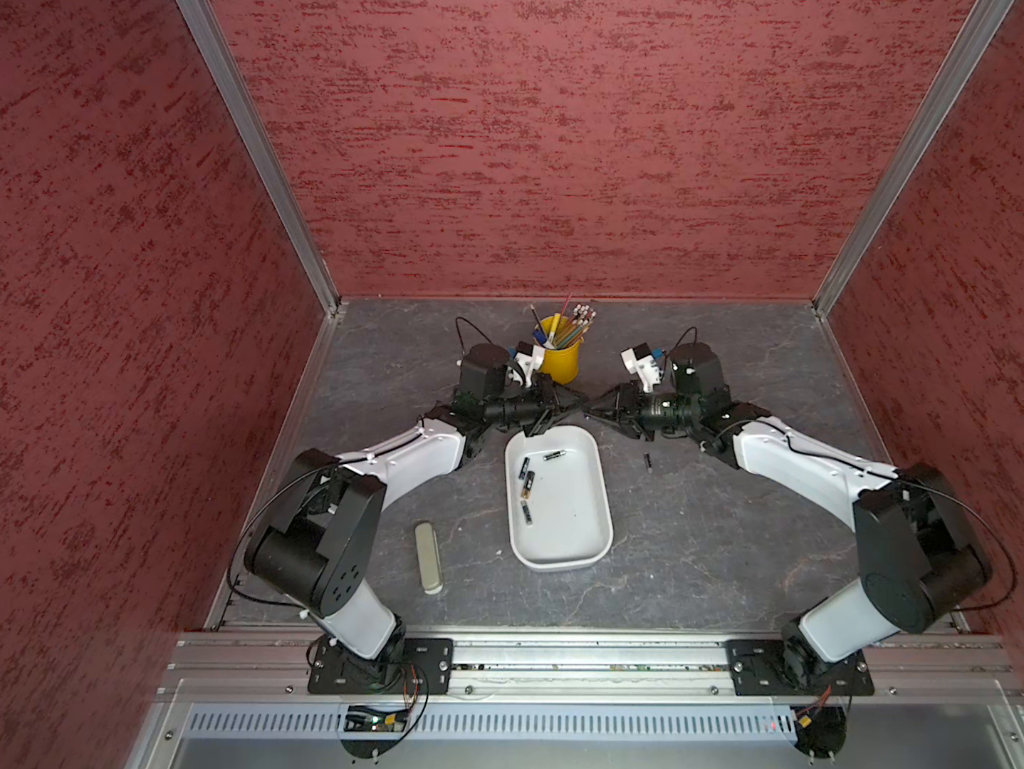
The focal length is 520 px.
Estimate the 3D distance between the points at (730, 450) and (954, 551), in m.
0.236
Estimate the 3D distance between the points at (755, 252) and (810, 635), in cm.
79.1
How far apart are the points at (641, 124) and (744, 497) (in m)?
0.696
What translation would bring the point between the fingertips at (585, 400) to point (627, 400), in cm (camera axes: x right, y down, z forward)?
5.9, -0.6, -6.6
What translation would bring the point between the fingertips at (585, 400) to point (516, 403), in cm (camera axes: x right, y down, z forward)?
-10.7, -0.3, -8.4
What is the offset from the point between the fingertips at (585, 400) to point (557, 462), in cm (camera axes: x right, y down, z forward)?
-4.5, 12.8, 11.8
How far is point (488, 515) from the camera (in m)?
0.905
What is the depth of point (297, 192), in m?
1.043
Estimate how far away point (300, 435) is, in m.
1.023
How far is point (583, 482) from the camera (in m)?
0.936
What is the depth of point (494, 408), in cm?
75.1
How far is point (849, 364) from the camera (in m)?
1.183
